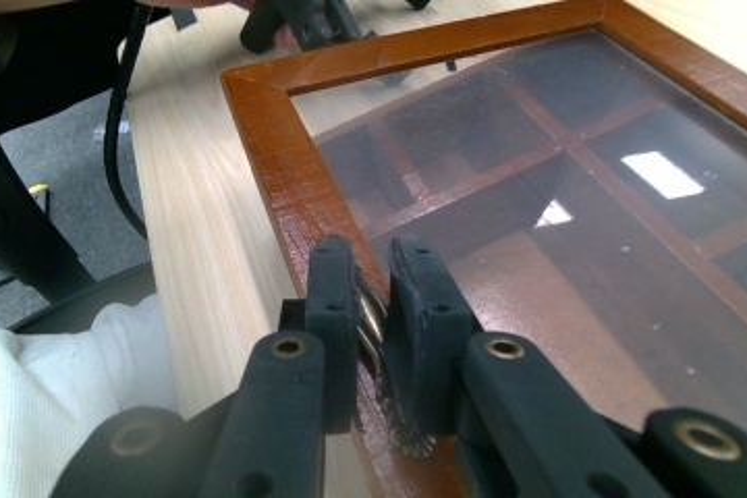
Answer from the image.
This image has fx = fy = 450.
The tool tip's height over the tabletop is 0.10 metres.
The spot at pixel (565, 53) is 0.02 metres above the tabletop.
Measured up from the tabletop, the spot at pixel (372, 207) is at 0.05 metres.
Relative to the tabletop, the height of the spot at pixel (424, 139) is 0.04 metres.
